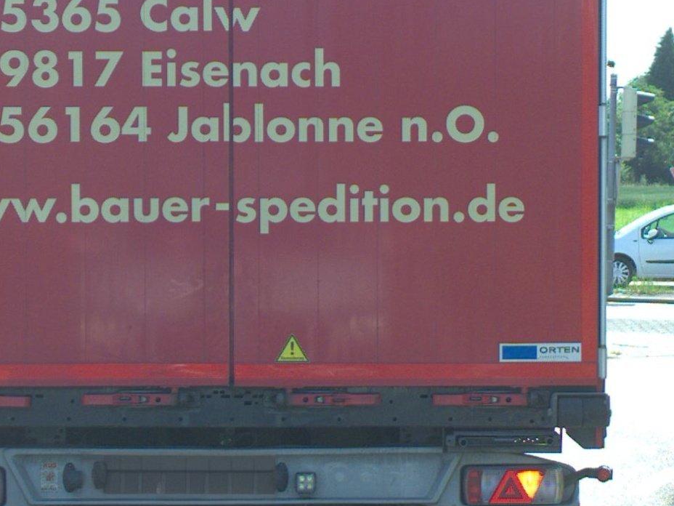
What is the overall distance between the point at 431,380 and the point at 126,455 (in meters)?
2.52

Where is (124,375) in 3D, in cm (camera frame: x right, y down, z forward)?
(-72, 41, 839)

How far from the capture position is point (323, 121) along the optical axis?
8.46 m

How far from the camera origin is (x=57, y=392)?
8380mm

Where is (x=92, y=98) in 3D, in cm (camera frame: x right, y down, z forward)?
(-83, -52, 844)

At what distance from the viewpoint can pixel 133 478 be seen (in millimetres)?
8536

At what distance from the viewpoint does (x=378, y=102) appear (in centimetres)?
838

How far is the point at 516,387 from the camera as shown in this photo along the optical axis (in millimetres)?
8382

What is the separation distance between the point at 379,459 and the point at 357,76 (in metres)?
2.58

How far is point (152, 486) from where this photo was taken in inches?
337

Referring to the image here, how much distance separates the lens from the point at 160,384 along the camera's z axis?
27.6 feet

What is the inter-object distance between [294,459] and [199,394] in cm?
205

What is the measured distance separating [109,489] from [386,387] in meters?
2.56

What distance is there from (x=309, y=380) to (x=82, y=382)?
0.76 meters

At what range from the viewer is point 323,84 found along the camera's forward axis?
27.6ft

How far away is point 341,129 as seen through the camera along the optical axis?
8495 mm

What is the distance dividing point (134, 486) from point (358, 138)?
1.42 m

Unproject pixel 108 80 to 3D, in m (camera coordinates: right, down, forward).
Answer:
(-0.76, -0.57, 8.29)
